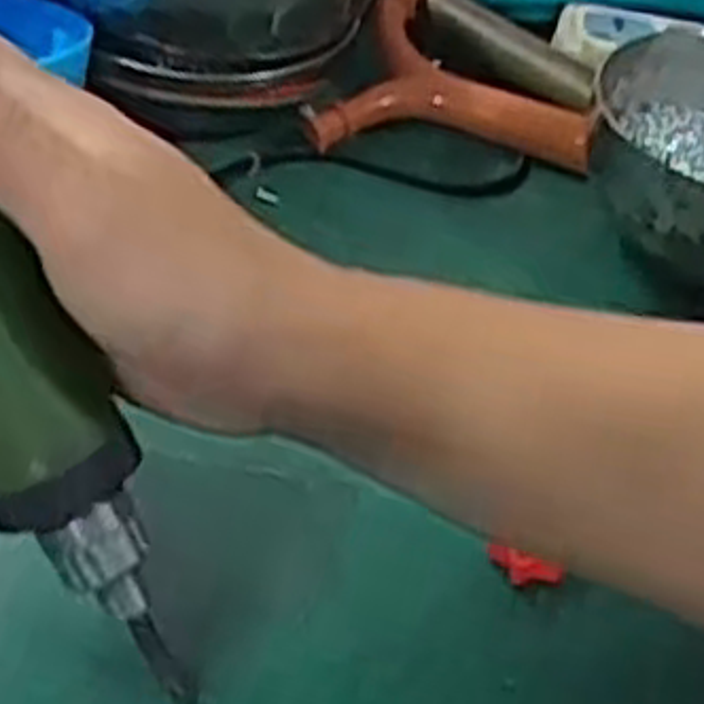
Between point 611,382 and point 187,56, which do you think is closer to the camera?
point 611,382

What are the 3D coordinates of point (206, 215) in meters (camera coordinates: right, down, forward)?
(-0.033, -0.031, 0.324)

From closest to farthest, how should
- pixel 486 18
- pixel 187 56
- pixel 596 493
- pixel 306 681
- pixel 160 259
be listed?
1. pixel 160 259
2. pixel 596 493
3. pixel 306 681
4. pixel 187 56
5. pixel 486 18

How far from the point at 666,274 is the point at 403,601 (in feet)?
0.604

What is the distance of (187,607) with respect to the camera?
0.407 m

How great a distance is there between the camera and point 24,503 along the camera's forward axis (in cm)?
35.4

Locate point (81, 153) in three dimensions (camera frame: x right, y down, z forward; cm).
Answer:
(-6.3, -4.6, 32.7)

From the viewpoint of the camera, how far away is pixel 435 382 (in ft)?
1.134

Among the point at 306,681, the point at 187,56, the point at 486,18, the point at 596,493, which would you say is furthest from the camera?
the point at 486,18

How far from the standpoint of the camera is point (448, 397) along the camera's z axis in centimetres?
34.8

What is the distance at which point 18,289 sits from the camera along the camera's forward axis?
0.335 m

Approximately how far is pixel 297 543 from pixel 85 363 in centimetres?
10.7

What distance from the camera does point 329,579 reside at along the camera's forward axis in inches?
16.69

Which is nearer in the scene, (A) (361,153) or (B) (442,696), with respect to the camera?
(B) (442,696)

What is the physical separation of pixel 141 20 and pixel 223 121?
0.056m

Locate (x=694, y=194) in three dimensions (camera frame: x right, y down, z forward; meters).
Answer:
(0.119, -0.055, 0.495)

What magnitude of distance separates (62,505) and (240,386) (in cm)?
5.8

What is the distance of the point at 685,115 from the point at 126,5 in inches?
9.17

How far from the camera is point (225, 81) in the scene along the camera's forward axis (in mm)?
554

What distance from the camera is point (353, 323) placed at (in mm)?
337

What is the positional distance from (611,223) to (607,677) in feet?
0.682

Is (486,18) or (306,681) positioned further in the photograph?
(486,18)

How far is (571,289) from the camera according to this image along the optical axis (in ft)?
1.893
